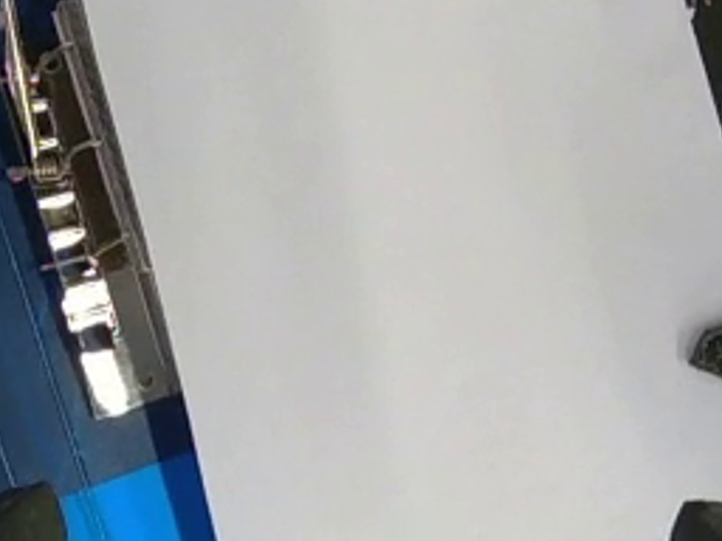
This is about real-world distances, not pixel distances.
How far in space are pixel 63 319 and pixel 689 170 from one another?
24.1 centimetres

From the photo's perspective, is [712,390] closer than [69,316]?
No

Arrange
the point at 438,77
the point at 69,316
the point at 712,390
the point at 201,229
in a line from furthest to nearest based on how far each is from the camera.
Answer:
the point at 712,390
the point at 438,77
the point at 201,229
the point at 69,316

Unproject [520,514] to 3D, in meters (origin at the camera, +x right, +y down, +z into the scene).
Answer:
(0.054, 0.082, 0.364)

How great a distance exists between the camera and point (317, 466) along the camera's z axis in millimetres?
327

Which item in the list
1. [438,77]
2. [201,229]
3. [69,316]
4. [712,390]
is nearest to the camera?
[69,316]

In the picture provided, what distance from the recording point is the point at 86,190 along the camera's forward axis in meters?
0.294

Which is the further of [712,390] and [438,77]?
[712,390]

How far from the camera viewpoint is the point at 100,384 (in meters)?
0.295

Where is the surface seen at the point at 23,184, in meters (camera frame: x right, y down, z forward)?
(-0.087, -0.022, 0.291)

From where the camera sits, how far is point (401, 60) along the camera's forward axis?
352mm

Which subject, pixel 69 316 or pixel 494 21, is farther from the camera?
pixel 494 21

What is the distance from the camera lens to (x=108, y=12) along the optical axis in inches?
11.99

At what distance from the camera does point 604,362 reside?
387mm

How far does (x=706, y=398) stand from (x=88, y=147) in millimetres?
247

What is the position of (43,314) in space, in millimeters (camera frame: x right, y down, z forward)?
(-83, 12, 291)

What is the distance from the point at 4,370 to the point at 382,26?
155 mm

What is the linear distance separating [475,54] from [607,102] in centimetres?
5.9

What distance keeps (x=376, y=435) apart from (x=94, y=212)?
10.9 cm

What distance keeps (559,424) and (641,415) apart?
0.038 m

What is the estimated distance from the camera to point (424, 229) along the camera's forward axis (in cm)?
35.2

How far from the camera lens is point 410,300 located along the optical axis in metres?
0.347

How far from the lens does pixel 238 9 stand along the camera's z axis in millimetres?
324
